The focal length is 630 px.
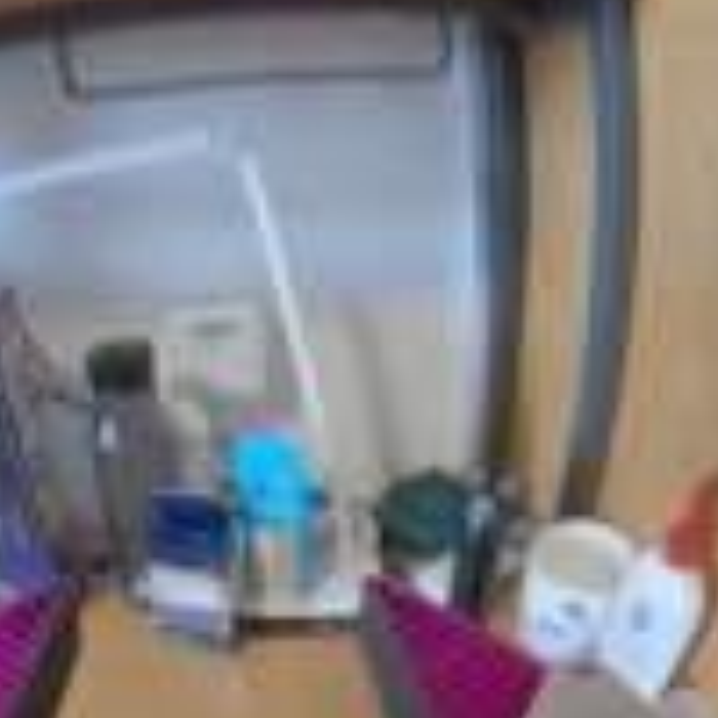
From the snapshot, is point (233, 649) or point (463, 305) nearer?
point (233, 649)

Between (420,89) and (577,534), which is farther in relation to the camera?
(420,89)

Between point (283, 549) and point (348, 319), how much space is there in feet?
0.837

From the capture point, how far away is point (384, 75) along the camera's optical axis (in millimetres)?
578

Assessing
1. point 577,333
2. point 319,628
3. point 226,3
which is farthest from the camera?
point 577,333

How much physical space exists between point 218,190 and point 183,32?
15.6cm

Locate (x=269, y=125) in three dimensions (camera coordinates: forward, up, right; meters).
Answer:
(0.566, 0.222, -0.078)

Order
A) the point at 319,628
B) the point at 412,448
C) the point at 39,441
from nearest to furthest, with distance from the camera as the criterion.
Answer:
1. the point at 39,441
2. the point at 319,628
3. the point at 412,448

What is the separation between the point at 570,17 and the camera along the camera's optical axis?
1.374 ft

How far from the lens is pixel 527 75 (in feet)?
1.821

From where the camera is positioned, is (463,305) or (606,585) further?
(463,305)

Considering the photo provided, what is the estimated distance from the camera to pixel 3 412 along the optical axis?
410mm

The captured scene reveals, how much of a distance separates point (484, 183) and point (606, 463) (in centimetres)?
29.9

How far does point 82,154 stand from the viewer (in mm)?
525

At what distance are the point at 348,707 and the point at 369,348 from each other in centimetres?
36.7

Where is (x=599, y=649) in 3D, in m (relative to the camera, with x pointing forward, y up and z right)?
(0.433, -0.225, 0.204)

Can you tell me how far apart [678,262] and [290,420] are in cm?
42.6

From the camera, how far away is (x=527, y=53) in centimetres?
54.5

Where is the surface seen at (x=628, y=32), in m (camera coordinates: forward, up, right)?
(0.386, 0.232, 0.215)

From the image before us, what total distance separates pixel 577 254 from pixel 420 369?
23.3 cm

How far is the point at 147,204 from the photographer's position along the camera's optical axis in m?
0.560

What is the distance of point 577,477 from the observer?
53.1cm

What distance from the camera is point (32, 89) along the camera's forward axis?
1.602ft
